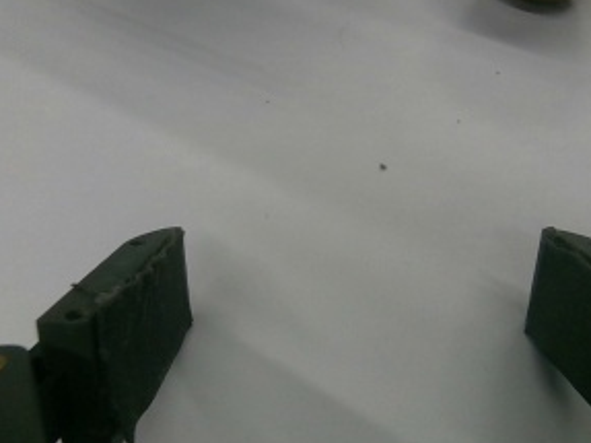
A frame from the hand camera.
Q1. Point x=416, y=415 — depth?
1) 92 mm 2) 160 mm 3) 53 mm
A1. 1)

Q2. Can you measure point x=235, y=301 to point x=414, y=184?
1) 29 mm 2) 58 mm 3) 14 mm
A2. 2)

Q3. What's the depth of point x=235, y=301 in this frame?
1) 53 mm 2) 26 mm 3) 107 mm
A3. 3)

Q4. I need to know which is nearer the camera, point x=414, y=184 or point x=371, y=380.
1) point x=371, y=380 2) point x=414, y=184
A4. 1)

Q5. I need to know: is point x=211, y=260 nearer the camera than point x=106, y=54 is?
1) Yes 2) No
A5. 1)

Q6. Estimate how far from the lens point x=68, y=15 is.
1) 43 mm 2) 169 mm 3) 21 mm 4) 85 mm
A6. 2)

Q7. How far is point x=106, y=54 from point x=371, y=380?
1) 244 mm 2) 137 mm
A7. 2)

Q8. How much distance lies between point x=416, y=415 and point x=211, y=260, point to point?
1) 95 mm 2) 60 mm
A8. 2)

